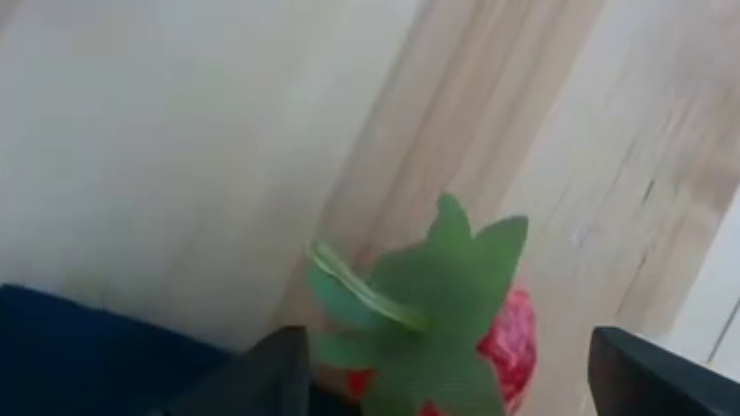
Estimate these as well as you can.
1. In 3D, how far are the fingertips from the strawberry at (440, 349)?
It's 0.005 m.
